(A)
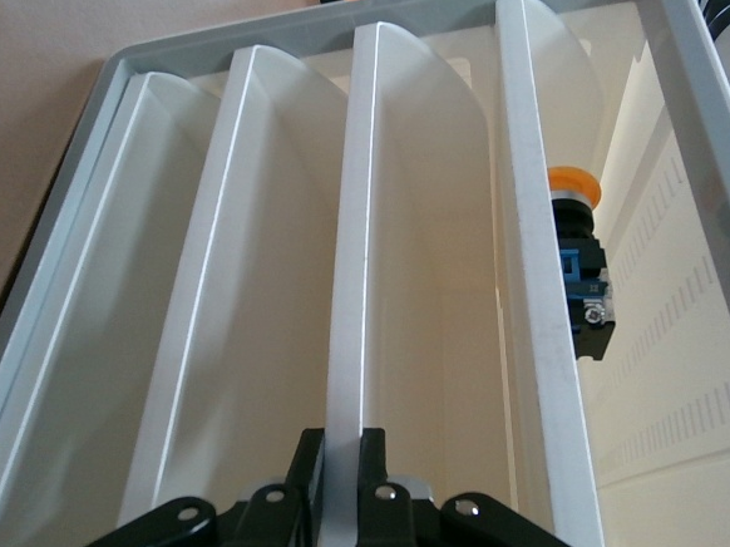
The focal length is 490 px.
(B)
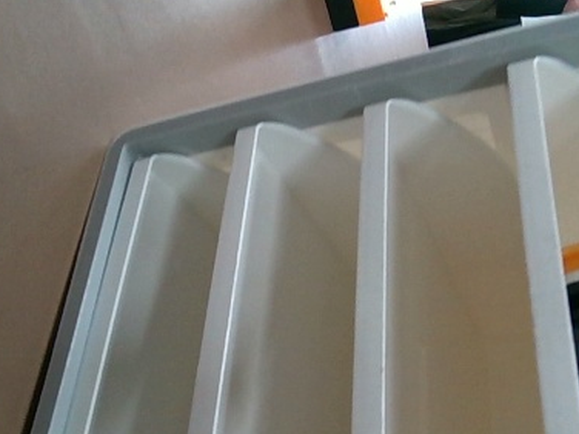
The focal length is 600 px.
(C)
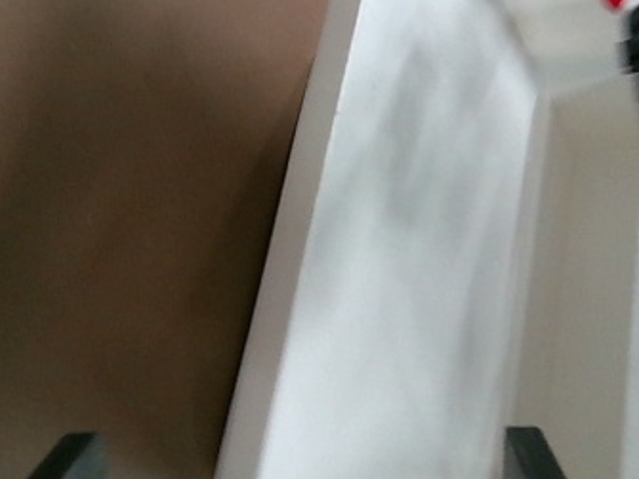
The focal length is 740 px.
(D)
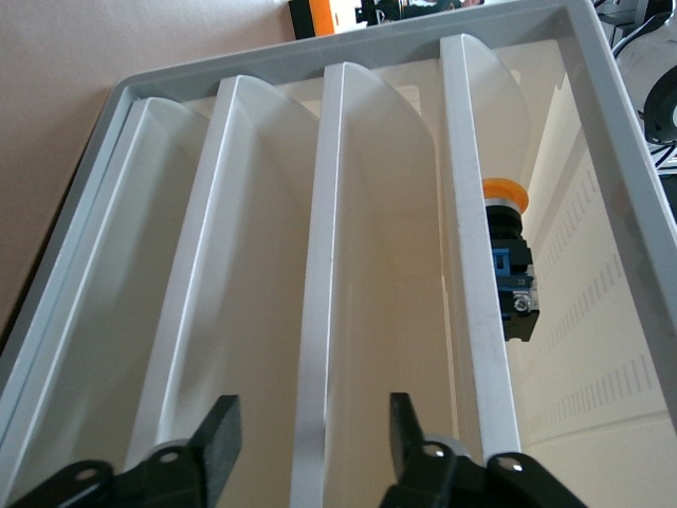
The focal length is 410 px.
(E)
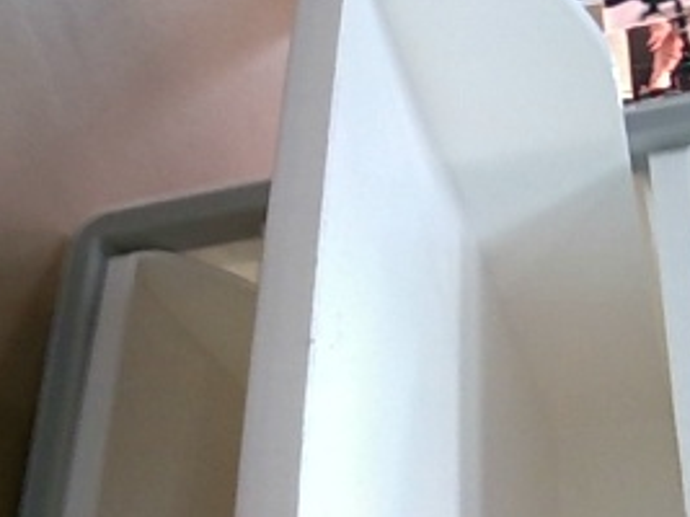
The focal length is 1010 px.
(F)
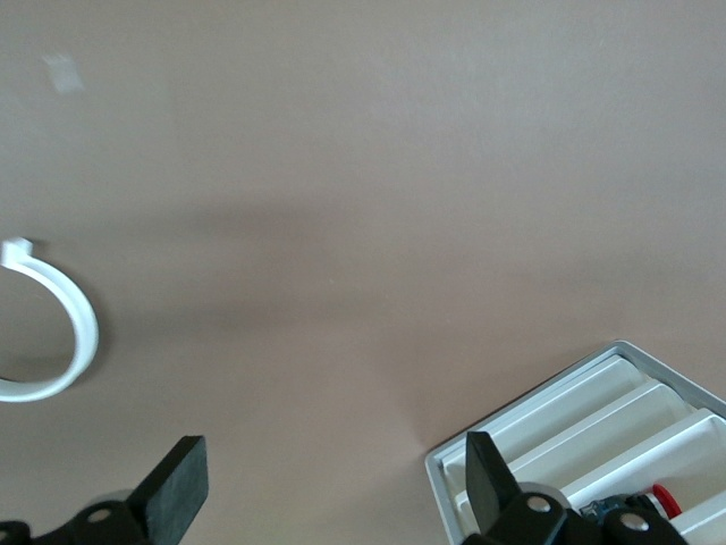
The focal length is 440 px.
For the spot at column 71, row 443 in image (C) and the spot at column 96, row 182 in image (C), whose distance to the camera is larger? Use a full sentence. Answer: Measured from the camera, the farther of the spot at column 71, row 443 in image (C) and the spot at column 96, row 182 in image (C) is the spot at column 96, row 182 in image (C).
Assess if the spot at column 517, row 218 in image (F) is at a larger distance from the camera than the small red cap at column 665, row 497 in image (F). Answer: Yes.
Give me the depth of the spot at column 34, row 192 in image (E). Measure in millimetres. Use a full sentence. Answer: The estimated depth of the spot at column 34, row 192 in image (E) from the camera is 363 mm.
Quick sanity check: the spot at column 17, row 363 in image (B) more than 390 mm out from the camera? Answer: No.
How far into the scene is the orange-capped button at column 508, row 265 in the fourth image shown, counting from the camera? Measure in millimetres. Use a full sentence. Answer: From where the picture was taken, the orange-capped button at column 508, row 265 in the fourth image shown is about 186 mm away.
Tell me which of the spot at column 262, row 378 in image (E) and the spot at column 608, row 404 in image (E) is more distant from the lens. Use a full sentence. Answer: Between the spot at column 608, row 404 in image (E) and the spot at column 262, row 378 in image (E), the one that lies farther from the camera is the spot at column 608, row 404 in image (E).
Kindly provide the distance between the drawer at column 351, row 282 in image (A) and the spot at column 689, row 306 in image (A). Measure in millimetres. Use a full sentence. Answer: The real-world distance between the drawer at column 351, row 282 in image (A) and the spot at column 689, row 306 in image (A) is approximately 147 mm.
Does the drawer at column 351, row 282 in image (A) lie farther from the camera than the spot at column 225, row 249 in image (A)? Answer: No.
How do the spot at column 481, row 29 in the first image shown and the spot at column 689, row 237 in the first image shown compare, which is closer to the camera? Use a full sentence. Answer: In the comparison between the spot at column 481, row 29 in the first image shown and the spot at column 689, row 237 in the first image shown, the closer to the camera is the spot at column 689, row 237 in the first image shown.
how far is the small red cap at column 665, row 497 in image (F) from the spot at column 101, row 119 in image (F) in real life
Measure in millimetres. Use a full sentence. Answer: The small red cap at column 665, row 497 in image (F) lies at a distance from the spot at column 101, row 119 in image (F) of about 622 mm.
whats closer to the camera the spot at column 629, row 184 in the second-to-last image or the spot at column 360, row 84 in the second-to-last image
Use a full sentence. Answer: Comparing the spot at column 629, row 184 in the second-to-last image and the spot at column 360, row 84 in the second-to-last image, the smaller distance from the camera belongs to the spot at column 360, row 84 in the second-to-last image.
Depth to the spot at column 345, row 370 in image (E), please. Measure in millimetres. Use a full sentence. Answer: The range from the camera to the spot at column 345, row 370 in image (E) is 232 mm.
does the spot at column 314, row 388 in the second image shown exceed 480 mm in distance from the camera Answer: No.
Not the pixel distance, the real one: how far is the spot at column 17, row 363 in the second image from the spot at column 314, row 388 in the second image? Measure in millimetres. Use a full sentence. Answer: Measured point to point, the spot at column 17, row 363 in the second image and the spot at column 314, row 388 in the second image are 129 mm apart.
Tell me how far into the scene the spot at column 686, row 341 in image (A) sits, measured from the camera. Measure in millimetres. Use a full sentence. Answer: Seen from the camera, the spot at column 686, row 341 in image (A) lies at a depth of 209 mm.
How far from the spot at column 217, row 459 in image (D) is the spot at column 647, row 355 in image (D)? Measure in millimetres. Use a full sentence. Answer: The spot at column 217, row 459 in image (D) lies at a distance from the spot at column 647, row 355 in image (D) of about 168 mm.
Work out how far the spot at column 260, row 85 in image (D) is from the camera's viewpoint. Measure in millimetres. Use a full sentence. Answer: From the lens, the spot at column 260, row 85 in image (D) is about 249 mm away.
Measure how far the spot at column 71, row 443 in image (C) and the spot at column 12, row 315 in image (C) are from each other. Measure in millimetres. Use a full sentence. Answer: The straight-line distance between the spot at column 71, row 443 in image (C) and the spot at column 12, row 315 in image (C) is 167 mm.
